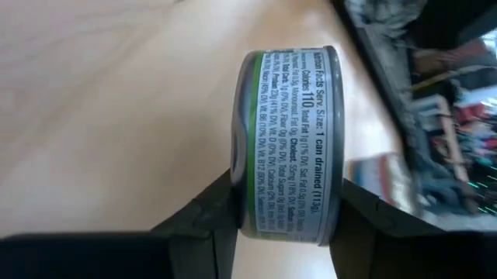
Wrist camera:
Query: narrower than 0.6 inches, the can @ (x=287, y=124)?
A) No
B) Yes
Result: A)
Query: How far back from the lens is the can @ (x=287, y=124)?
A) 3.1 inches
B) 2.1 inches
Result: A)
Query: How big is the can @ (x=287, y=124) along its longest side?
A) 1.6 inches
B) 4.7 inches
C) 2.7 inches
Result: C)
